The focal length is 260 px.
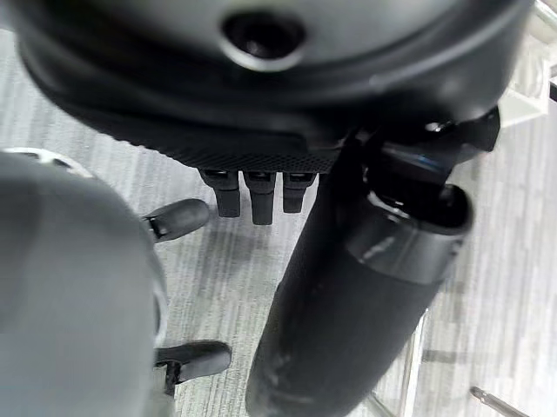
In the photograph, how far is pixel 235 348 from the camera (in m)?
0.63

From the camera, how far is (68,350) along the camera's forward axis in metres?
0.08

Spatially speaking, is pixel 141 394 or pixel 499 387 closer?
pixel 141 394

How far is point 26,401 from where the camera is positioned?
74 millimetres

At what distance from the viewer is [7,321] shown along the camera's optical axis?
0.244 ft

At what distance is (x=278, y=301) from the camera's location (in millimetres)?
82

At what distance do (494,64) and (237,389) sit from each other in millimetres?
745

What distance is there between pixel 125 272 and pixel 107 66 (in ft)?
0.27

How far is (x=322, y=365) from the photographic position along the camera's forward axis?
7.2 cm

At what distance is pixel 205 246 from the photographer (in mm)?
602

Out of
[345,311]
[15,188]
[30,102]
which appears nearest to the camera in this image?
[345,311]

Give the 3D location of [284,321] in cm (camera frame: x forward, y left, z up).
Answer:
(7.7, 0.2, -3.0)

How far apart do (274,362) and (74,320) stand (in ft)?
0.22

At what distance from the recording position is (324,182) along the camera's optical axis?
0.07 m

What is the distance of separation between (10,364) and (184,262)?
542 mm

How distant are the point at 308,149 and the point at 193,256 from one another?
583 mm

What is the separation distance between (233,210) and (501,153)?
110.4 cm

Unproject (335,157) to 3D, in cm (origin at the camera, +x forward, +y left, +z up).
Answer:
(7.0, -1.2, 1.7)

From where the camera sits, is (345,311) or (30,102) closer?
(345,311)

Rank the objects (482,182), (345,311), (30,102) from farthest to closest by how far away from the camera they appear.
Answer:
1. (482,182)
2. (30,102)
3. (345,311)

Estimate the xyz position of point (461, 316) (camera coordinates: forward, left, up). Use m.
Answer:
(0.863, -0.571, -0.321)

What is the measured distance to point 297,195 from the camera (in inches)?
6.83

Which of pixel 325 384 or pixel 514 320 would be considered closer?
pixel 325 384
